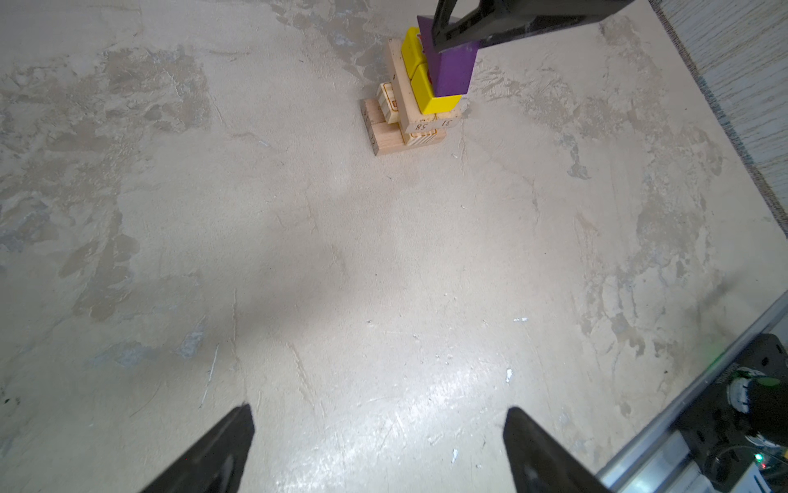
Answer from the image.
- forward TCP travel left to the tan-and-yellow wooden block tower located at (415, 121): 6.9in.
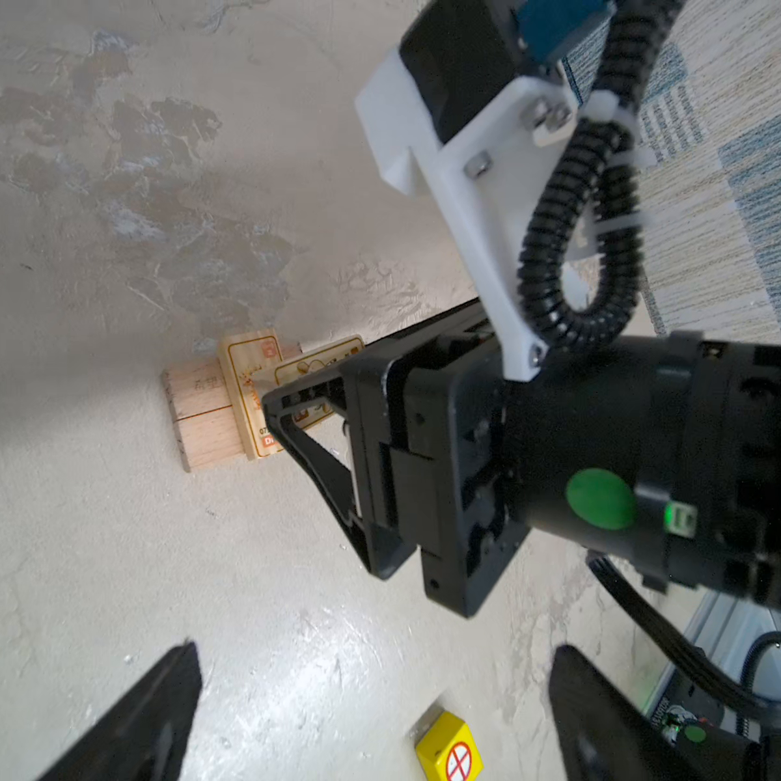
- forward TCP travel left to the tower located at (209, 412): 5.2in.
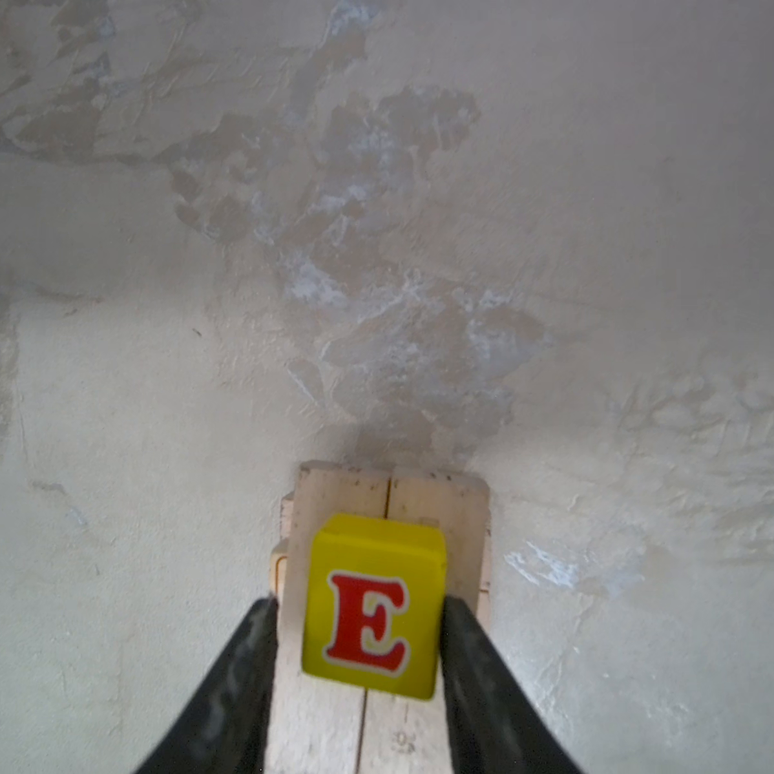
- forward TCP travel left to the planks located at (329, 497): 1.1in.
